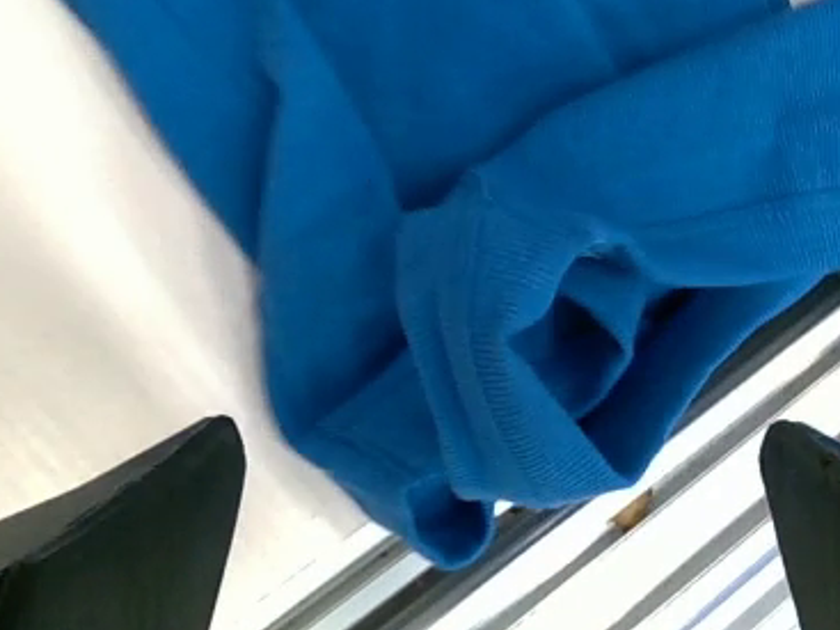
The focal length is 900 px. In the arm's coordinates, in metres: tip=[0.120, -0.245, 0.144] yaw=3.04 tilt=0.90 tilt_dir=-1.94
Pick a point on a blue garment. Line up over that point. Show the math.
Blue garment: at (458, 33)
Where the gripper would land: (394, 400)
Gap right in the picture: about 0.023 m
Gap up in the picture: about 0.110 m
Picture right, in the arm's axes = (cos(yaw), sin(yaw)) = (cos(3.04), sin(3.04)) = (-0.995, 0.101)
Picture up, in the arm's axes = (-sin(yaw), cos(yaw)) = (-0.101, -0.995)
Move = gap right * picture right + gap up * picture up = 0.023 * (-0.995, 0.101) + 0.110 * (-0.101, -0.995) = (-0.034, -0.107) m
Goal = tip + move = (0.120, -0.245) + (-0.034, -0.107) = (0.086, -0.352) m
Length of the move = sqrt((-0.034)^2 + (-0.107)^2) = 0.112 m
Already lined up (within 0.02 m)? 0.112 >= 0.02, so no
